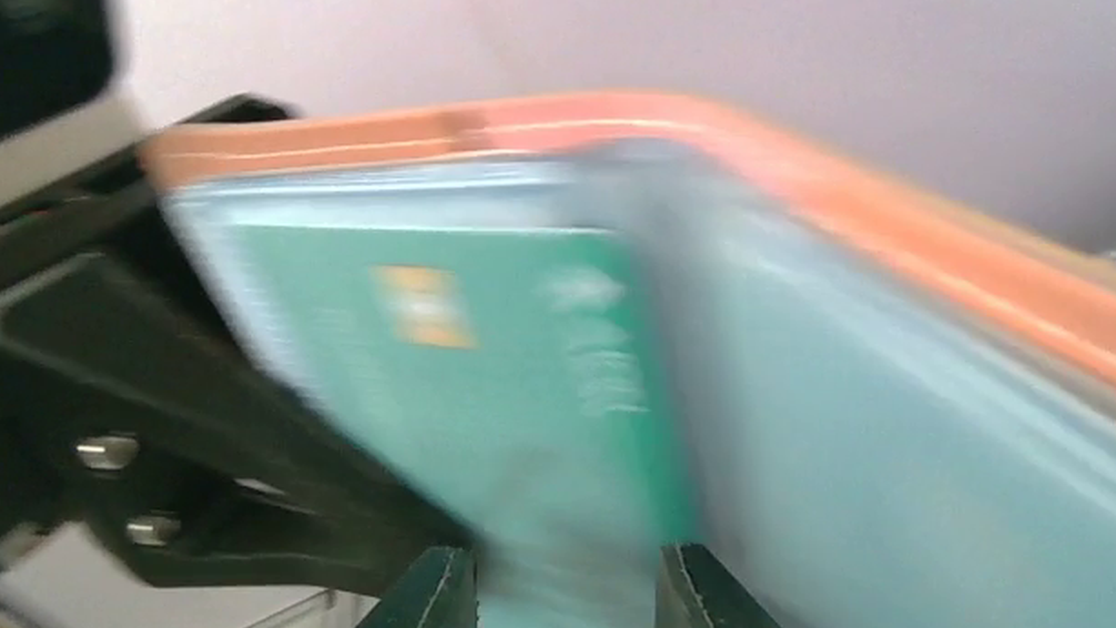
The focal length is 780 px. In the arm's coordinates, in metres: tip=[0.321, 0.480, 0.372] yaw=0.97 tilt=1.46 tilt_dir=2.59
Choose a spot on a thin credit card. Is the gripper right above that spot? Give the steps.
Thin credit card: pixel (468, 330)
Spot straight below the gripper: (590, 606)
Offset right in the image ≈ 0.003 m
Offset up in the image ≈ 0.008 m
Image right, in the arm's axes = (cos(yaw), sin(yaw)) = (cos(0.97), sin(0.97)) = (0.565, 0.825)
Image up, in the arm's axes = (-sin(yaw), cos(yaw)) = (-0.825, 0.565)
Move = offset right × image right + offset up × image up = 0.003 × (0.565, 0.825) + 0.008 × (-0.825, 0.565) = (-0.005, 0.007) m
New position = tip + move = (0.321, 0.480) + (-0.005, 0.007) = (0.316, 0.487) m
Length of the move = √((-0.005)² + 0.007²) = 0.009 m
Lined up (within 0.02 m)? 0.009 < 0.02, so yes
